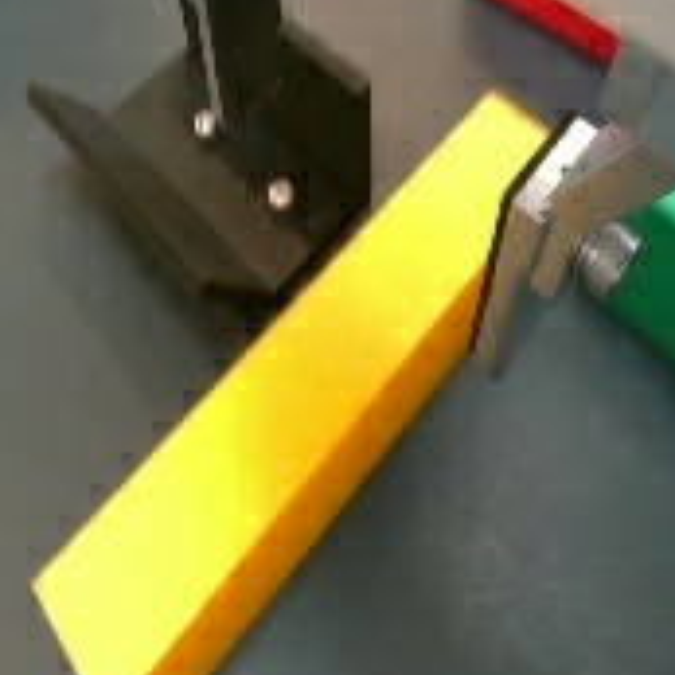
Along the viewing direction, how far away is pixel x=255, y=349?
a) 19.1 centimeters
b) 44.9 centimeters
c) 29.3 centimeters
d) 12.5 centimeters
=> a)
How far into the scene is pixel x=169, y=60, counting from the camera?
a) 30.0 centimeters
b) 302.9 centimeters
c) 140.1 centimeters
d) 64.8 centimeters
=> a)
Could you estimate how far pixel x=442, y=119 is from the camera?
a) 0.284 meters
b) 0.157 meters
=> a)
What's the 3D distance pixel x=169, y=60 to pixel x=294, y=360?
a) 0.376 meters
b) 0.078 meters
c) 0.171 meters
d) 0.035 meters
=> c)
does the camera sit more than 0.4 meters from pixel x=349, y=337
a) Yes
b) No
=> b)
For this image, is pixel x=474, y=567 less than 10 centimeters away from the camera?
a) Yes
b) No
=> b)
